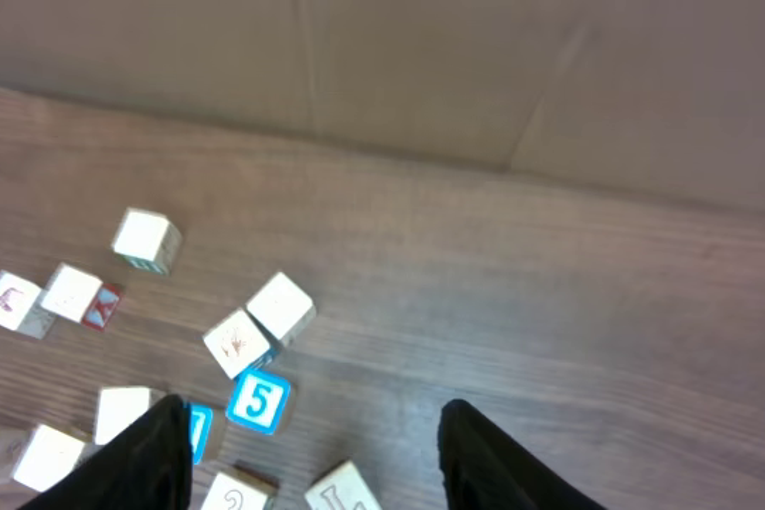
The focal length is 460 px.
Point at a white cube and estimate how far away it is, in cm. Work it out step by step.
Position in the image: (149, 238)
Endpoints: (120, 228), (176, 252)
Apparent size = sqrt((176 - 120)**2 + (252 - 228)**2) = 61 px
True size ~ 4.0 cm
Distance from the camera = focal length * true size / apparent size = 460 * 4.0 / 61 = 30.2 cm
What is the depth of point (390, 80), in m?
0.294
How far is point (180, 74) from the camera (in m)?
0.348
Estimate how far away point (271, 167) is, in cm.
35.8
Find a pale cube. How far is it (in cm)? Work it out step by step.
Position in the image: (7, 306)
Endpoints: (8, 327), (30, 282)
Apparent size = sqrt((30 - 8)**2 + (327 - 282)**2) = 50 px
True size ~ 3.1 cm
Distance from the camera = focal length * true size / apparent size = 460 * 3.1 / 50 = 28.5 cm
